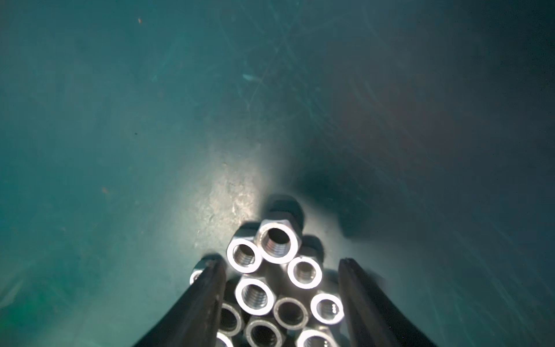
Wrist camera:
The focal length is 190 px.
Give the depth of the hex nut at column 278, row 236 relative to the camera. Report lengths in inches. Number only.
4.5
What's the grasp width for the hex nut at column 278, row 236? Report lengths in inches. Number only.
0.9
